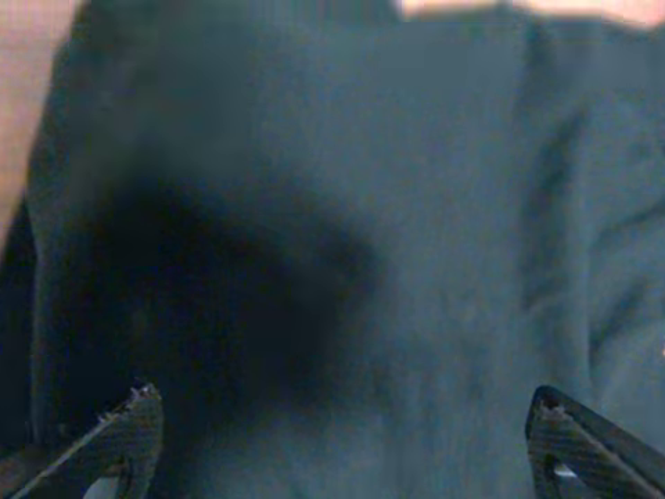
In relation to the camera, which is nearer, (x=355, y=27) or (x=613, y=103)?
(x=355, y=27)

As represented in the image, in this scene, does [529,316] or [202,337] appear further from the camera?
[529,316]

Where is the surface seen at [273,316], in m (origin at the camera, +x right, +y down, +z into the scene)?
(-0.021, 0.023, 0.158)

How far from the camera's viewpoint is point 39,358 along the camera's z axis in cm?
12.9

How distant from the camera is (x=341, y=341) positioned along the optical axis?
16.4cm

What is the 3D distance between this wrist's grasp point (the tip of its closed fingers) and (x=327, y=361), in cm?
6.6

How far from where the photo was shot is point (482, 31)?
0.773ft

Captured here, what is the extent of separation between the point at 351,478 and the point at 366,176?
4.48 inches

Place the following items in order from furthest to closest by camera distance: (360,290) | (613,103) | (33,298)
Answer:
(613,103) → (360,290) → (33,298)

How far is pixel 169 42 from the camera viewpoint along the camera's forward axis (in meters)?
0.170

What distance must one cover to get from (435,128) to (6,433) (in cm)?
19.2

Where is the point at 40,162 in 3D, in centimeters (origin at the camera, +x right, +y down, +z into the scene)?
(-9.3, -2.8, 14.4)

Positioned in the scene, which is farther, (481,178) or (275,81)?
(481,178)

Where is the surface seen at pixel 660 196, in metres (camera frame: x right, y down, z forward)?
(0.190, -0.031, 0.256)

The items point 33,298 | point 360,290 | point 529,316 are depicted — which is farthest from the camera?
point 529,316

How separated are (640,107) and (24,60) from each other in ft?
1.039

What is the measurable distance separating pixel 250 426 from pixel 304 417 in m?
0.018

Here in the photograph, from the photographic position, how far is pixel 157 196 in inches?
6.07

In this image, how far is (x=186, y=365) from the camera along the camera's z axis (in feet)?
0.472

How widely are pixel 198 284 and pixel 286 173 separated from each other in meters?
0.054

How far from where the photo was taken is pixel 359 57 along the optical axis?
0.659 feet

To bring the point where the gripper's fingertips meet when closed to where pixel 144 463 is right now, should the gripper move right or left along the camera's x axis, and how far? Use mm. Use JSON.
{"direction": "left", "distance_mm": 42}

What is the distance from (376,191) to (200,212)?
0.071m

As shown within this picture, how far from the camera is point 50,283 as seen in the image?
136 millimetres

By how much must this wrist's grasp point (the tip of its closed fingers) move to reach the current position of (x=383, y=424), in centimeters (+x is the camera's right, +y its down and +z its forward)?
(1.8, 2.9, 6.7)

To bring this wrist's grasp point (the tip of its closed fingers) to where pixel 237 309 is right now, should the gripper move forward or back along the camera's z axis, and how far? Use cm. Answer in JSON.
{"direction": "forward", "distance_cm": 5.9}

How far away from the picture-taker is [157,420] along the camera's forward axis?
0.357 ft
